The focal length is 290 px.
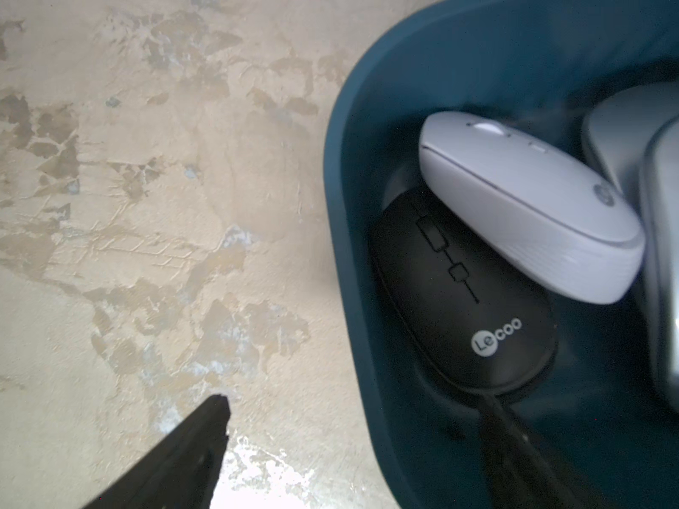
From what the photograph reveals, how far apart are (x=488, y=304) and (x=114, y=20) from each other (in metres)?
0.272

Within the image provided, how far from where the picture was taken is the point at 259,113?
0.560 ft

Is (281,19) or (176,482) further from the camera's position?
(281,19)

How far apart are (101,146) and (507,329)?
244mm

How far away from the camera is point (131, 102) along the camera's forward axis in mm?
184

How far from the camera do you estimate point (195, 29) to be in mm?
182

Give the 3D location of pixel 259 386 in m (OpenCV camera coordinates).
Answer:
(-0.043, 0.066, 0.157)

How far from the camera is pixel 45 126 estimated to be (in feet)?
0.629

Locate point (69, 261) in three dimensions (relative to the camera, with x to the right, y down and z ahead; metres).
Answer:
(-0.163, 0.004, 0.181)

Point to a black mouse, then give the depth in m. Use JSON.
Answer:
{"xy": [461, 299], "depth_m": 0.114}

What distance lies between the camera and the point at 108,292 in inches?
6.90

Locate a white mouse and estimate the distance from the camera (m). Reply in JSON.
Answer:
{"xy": [531, 207], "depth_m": 0.094}

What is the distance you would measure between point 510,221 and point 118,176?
0.214m

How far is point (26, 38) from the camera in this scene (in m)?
0.200

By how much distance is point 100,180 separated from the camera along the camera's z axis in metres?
0.182

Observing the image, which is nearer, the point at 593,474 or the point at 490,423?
the point at 490,423

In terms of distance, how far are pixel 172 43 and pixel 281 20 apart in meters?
0.070

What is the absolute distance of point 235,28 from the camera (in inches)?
7.02

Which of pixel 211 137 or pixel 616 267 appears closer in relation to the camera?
pixel 616 267
